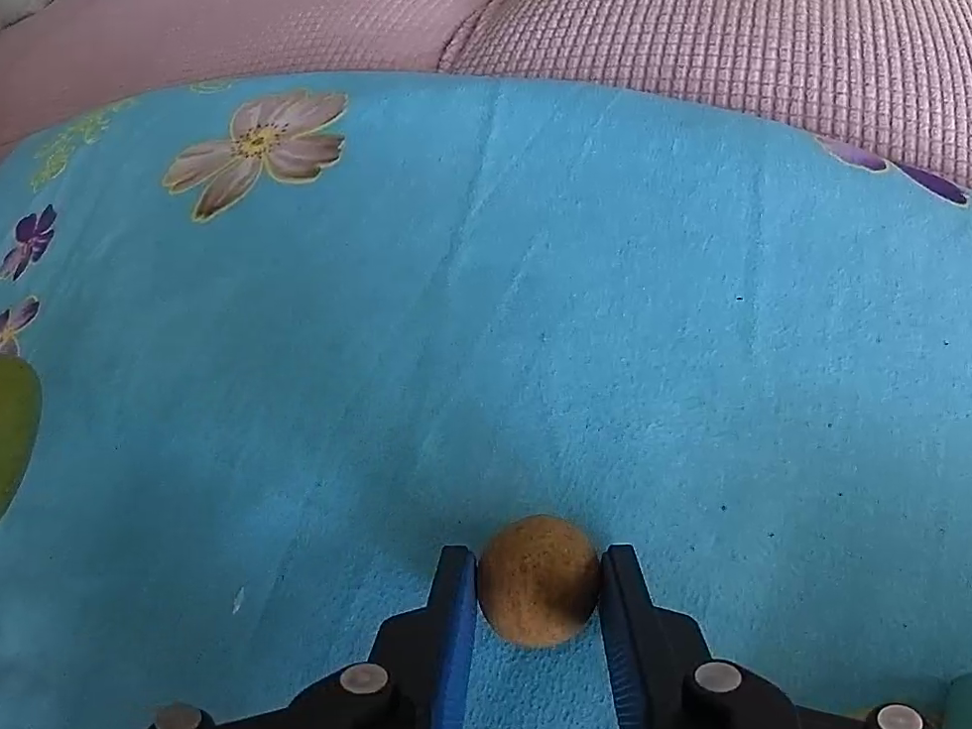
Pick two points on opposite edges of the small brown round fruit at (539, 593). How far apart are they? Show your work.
Physical size ≈ 2.7 cm
Endpoints: (539, 515), (539, 649)
Apparent size = 649 − 515 = 134 px
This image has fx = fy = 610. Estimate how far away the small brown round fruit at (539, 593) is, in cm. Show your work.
Depth = focal length × physical size / apparent size = 610 × 2.7 / 134 = 12.3 cm
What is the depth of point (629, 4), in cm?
25.9
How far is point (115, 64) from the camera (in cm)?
35.1
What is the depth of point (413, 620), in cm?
9.6
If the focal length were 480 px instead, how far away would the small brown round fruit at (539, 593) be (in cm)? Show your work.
Depth = focal length × physical size / apparent size = 480 × 2.7 / 134 = 9.7 cm
